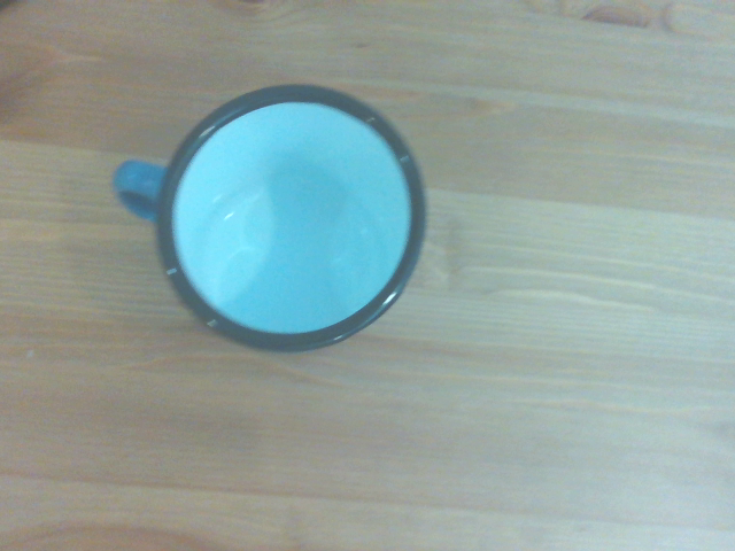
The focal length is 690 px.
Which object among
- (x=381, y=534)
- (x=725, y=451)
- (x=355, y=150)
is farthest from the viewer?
(x=725, y=451)

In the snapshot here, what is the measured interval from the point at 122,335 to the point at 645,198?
0.250 meters

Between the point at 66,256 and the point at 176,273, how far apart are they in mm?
87

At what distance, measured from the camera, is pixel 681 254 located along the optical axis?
13.10 inches

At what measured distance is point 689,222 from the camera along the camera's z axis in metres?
0.336

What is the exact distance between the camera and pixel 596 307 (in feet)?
1.062

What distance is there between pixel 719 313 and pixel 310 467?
0.203m

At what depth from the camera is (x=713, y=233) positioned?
336 millimetres

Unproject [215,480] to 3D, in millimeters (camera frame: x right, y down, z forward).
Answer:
(-62, 83, 293)

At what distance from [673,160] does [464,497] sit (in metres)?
0.191

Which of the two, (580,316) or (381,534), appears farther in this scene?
(580,316)

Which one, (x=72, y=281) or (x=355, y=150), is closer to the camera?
(x=355, y=150)

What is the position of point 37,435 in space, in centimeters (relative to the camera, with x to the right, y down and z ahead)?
(-13.5, 6.3, 28.9)

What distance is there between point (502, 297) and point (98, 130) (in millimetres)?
197

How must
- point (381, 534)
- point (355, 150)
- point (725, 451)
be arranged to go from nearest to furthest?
point (355, 150) < point (381, 534) < point (725, 451)

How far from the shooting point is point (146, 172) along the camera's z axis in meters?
0.254

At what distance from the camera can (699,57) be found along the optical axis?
35.2 centimetres

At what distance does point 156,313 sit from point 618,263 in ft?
0.696

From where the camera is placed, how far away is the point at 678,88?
1.141ft

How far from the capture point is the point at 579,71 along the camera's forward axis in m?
0.344

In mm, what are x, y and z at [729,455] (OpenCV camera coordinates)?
(166, 78, 319)

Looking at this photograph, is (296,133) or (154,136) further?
(154,136)

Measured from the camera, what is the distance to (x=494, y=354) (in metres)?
0.315
